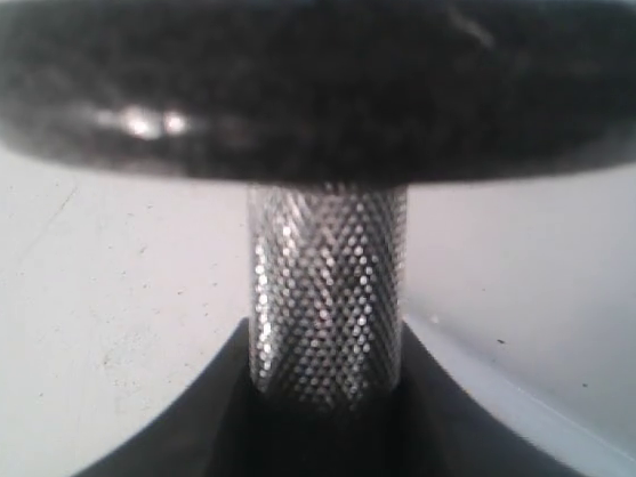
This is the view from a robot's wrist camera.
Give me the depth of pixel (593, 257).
19.4 cm
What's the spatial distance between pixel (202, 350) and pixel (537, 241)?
13.5 cm
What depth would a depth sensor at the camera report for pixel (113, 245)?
26.3 cm
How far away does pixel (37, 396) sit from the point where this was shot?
24.8 cm
